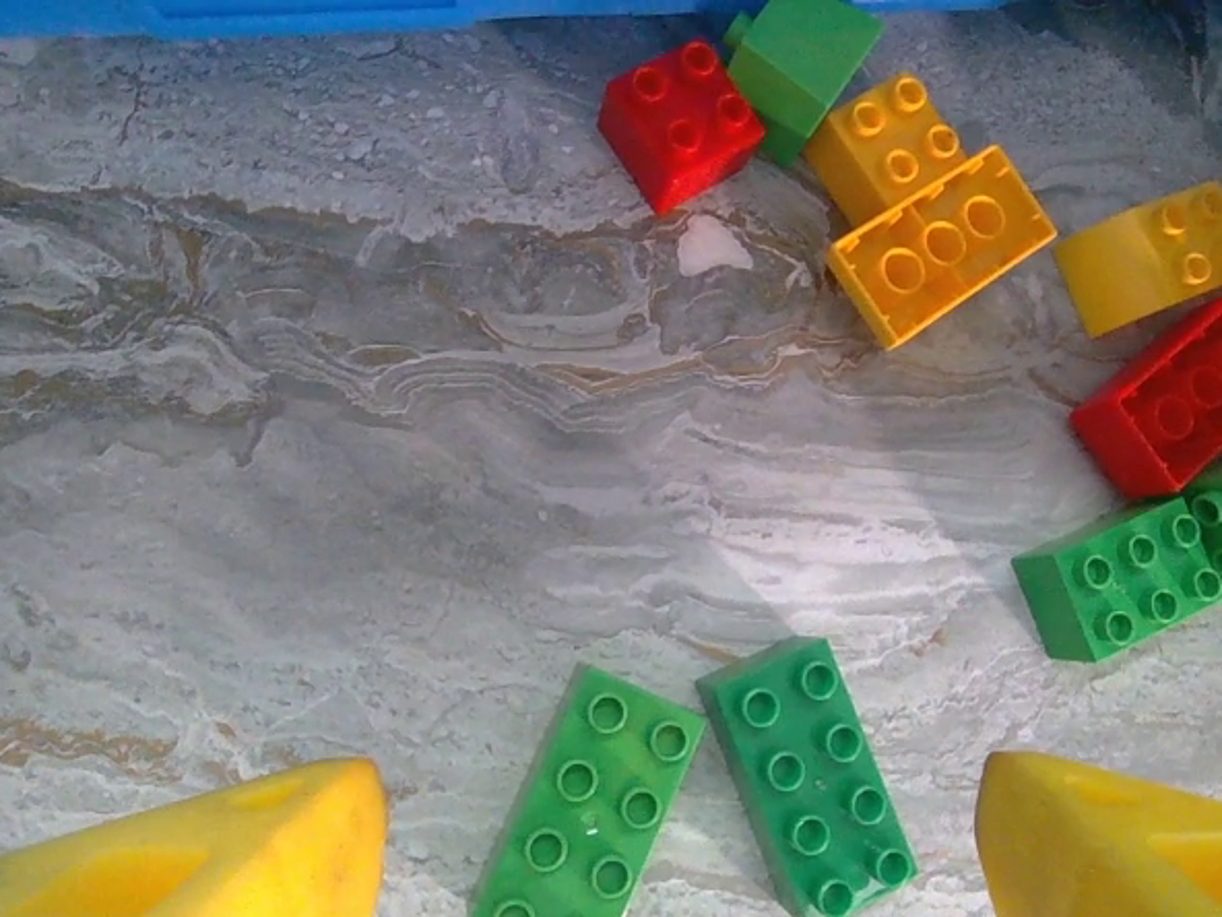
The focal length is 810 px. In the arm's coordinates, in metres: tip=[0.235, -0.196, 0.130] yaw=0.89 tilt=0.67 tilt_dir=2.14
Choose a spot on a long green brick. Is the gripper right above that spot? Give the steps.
Long green brick: pixel (570, 851)
Spot straight below the gripper: (576, 724)
Offset right in the picture ≈ -0.001 m
Offset up in the picture ≈ -0.028 m
Picture right, in the arm's axes = (cos(yaw), sin(yaw)) = (cos(0.89), sin(0.89)) = (0.629, 0.777)
Picture up, in the arm's axes = (-sin(yaw), cos(yaw)) = (-0.777, 0.629)
Move = offset right * picture right + offset up * picture up = -0.001 * (0.629, 0.777) + (-0.028) * (-0.777, 0.629) = (0.021, -0.018) m
Goal = tip + move = (0.235, -0.196) + (0.021, -0.018) = (0.256, -0.214) m
Distance to move = sqrt(0.021^2 + (-0.018)^2) = 0.028 m
Lined up (within 0.02 m)? 0.028 >= 0.02, so no
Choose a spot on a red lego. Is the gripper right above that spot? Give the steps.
Red lego: pixel (678, 122)
Spot straight below the gripper: (576, 724)
Offset right in the picture ≈ 0.021 m
Offset up in the picture ≈ 0.148 m
Picture right, in the arm's axes = (cos(yaw), sin(yaw)) = (cos(0.89), sin(0.89)) = (0.629, 0.777)
Picture up, in the arm's axes = (-sin(yaw), cos(yaw)) = (-0.777, 0.629)
Move = offset right * picture right + offset up * picture up = 0.021 * (0.629, 0.777) + 0.148 * (-0.777, 0.629) = (-0.102, 0.109) m
Goal = tip + move = (0.235, -0.196) + (-0.102, 0.109) = (0.133, -0.087) m
Distance to move = sqrt((-0.102)^2 + 0.109^2) = 0.149 m
Lined up (within 0.02 m)? 0.149 >= 0.02, so no
